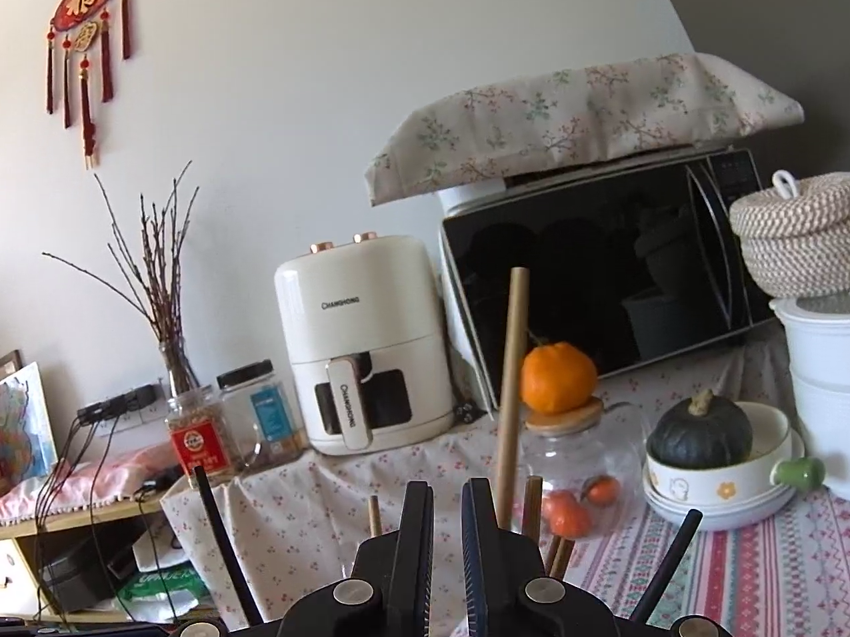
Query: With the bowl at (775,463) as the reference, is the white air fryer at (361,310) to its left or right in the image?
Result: left
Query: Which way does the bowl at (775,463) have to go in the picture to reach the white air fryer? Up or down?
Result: up
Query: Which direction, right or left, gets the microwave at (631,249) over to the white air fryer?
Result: left
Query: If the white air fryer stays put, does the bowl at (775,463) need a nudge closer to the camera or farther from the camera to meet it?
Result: farther
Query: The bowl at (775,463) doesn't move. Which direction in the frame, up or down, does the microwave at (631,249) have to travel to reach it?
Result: down
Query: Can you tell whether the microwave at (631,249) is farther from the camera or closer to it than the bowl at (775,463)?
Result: farther
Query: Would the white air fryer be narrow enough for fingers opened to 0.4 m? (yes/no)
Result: yes
